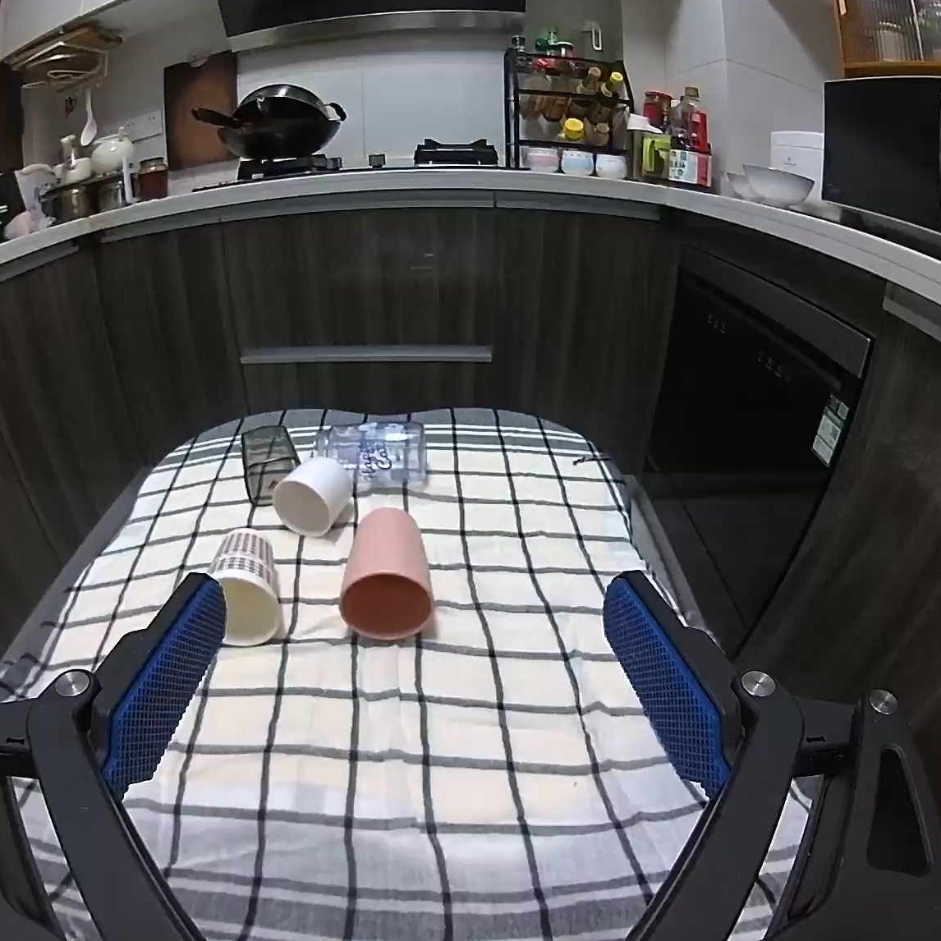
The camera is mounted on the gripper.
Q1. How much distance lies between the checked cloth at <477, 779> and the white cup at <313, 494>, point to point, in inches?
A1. About 11.8 in apart.

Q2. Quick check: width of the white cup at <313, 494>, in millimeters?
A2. Maybe 65 mm.

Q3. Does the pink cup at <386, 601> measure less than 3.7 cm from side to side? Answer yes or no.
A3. no

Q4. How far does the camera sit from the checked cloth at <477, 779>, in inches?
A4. 11.0 in.

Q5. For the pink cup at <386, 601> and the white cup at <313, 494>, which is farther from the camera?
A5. The white cup is further away.

